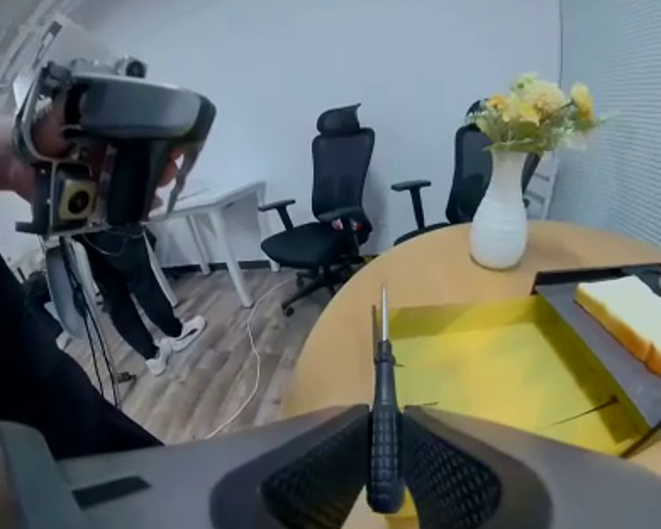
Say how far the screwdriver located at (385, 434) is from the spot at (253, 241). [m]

Roughly 2.21 meters

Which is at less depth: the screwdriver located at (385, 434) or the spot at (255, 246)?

The screwdriver located at (385, 434)

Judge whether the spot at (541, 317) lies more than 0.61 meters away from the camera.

No

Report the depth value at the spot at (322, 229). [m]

Roughly 1.61 meters

